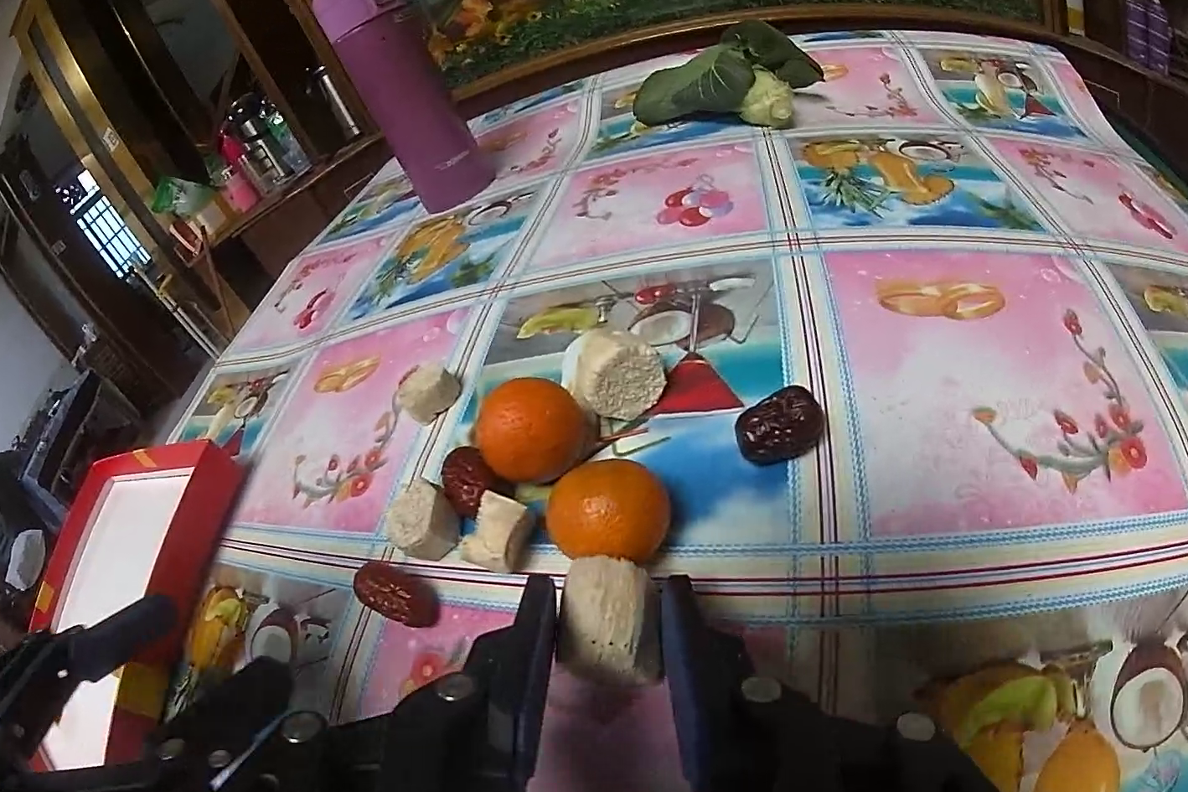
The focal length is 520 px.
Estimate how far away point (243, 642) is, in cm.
16.9
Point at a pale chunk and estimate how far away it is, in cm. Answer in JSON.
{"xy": [608, 620], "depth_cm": 10.9}
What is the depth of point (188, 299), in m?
1.568
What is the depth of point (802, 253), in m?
0.190
